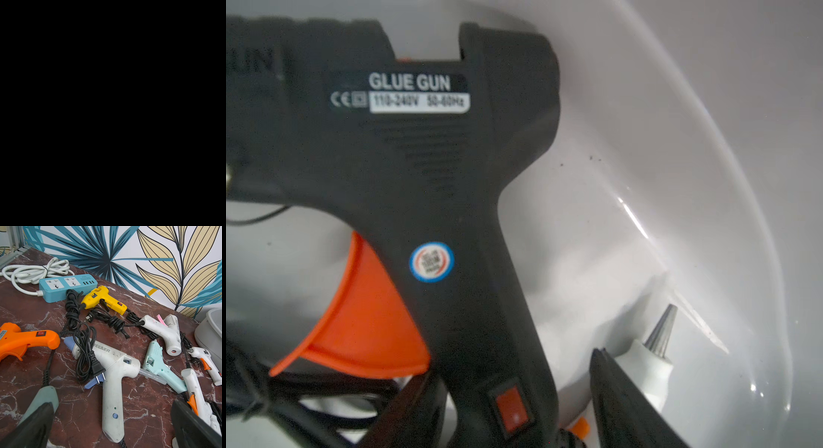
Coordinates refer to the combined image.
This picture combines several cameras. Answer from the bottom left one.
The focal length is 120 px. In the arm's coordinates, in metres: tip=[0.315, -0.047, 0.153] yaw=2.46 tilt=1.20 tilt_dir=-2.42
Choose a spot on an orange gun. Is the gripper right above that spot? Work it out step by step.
Orange gun: at (11, 345)
Where the gripper would land: (75, 427)
Offset right in the image ≈ -0.127 m
Offset up in the image ≈ 0.096 m
Image right, in the arm's axes = (cos(yaw), sin(yaw)) = (cos(2.46), sin(2.46)) = (-0.777, 0.630)
Image up, in the arm's axes = (-sin(yaw), cos(yaw)) = (-0.630, -0.777)
Move = offset right * image right + offset up * image up = -0.127 * (-0.777, 0.630) + 0.096 * (-0.630, -0.777) = (0.038, -0.155) m
Target = tip + move = (0.315, -0.047) + (0.038, -0.155) = (0.353, -0.202) m
Length of the move = sqrt(0.038^2 + (-0.155)^2) = 0.160 m
Lined up (within 0.02 m)? 0.160 >= 0.02, so no
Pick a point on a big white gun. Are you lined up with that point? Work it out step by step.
Big white gun: at (115, 371)
Where the gripper would land: (75, 427)
Offset right in the image ≈ 0.054 m
Offset up in the image ≈ 0.083 m
Image right, in the arm's axes = (cos(yaw), sin(yaw)) = (cos(2.46), sin(2.46)) = (-0.777, 0.630)
Image up, in the arm's axes = (-sin(yaw), cos(yaw)) = (-0.630, -0.777)
Move = offset right * image right + offset up * image up = 0.054 * (-0.777, 0.630) + 0.083 * (-0.630, -0.777) = (-0.094, -0.030) m
Target = tip + move = (0.315, -0.047) + (-0.094, -0.030) = (0.221, -0.077) m
Length of the move = sqrt((-0.094)^2 + (-0.030)^2) = 0.099 m
Lined up (within 0.02 m)? 0.099 >= 0.02, so no
